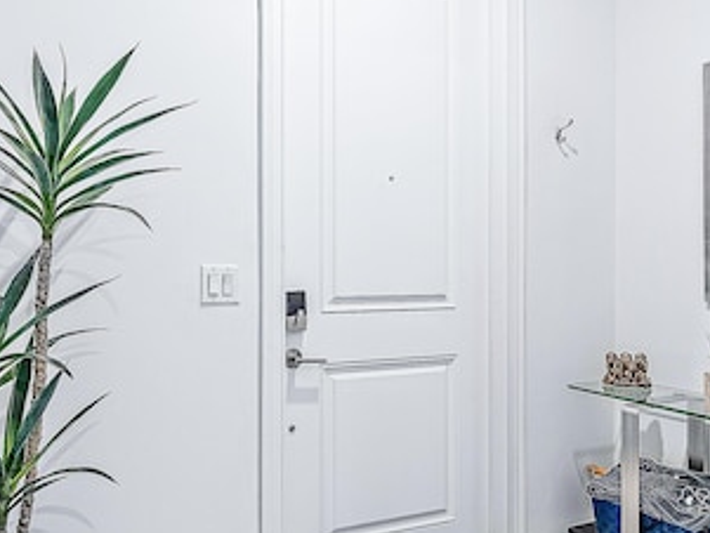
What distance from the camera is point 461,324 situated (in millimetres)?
2467

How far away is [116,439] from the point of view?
1.76 m

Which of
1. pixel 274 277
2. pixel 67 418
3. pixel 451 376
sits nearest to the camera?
pixel 67 418

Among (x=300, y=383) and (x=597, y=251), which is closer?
(x=300, y=383)

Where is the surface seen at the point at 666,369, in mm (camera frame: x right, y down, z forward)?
(1159, 390, 2572)

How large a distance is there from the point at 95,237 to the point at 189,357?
440 mm

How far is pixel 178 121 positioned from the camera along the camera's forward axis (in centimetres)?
187

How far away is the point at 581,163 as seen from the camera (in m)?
2.66

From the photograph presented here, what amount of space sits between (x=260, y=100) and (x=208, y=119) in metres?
0.18

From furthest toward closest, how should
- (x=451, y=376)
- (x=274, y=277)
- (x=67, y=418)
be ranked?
(x=451, y=376)
(x=274, y=277)
(x=67, y=418)

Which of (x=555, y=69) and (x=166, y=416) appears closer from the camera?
(x=166, y=416)

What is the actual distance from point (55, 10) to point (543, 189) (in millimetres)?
1786

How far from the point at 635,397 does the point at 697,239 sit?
0.66m

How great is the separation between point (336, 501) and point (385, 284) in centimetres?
76

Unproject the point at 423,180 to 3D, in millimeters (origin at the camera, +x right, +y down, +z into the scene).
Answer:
(236, -309, 2391)

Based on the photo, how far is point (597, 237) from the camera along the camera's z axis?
8.87 ft

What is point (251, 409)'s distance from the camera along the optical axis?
197 centimetres

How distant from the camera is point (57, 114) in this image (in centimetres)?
143

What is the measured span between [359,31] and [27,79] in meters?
1.11

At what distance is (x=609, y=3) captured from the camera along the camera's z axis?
276cm

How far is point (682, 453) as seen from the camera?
2.50 metres

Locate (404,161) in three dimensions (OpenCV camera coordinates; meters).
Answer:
(0.17, -0.37, 2.35)
